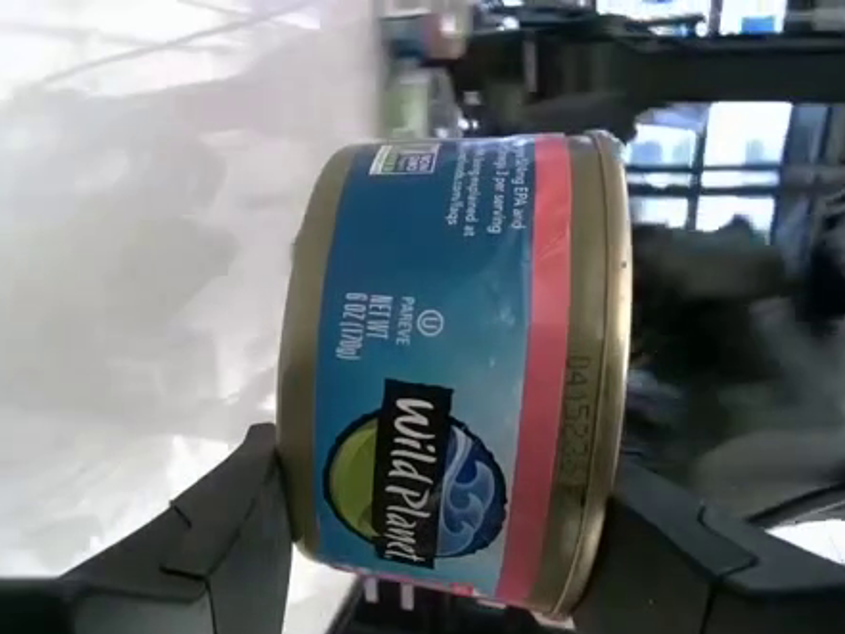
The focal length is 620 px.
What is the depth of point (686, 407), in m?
0.222
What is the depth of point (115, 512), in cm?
21.3
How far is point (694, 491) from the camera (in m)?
0.214
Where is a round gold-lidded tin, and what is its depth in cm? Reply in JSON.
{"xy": [430, 332], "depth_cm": 7.8}
